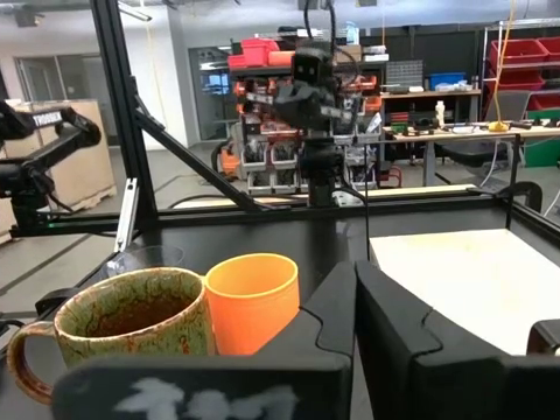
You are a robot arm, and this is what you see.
distance camera to point [60, 251] ... 330 cm.
point [398, 208] depth (from camera) ... 76 cm.
camera-to-point [163, 174] distance ... 469 cm.
nearer item, point [427, 324] vs point [524, 273] ... Point [427, 324].
true distance point [398, 208] to point [60, 251] ... 329 cm.
depth to point [60, 65] ... 489 cm.
